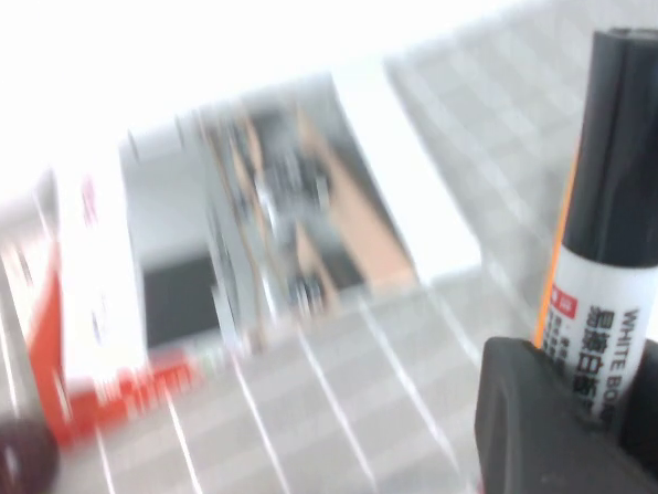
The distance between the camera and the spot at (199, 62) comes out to 21in.
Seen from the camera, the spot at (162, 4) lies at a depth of 19in.
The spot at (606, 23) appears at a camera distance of 26in.
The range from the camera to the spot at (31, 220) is 22in.
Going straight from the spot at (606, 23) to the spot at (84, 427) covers 23in.
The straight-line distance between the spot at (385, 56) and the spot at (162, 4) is 9in.
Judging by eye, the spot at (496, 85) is 24in from the camera.
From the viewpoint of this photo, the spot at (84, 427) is 17in away.
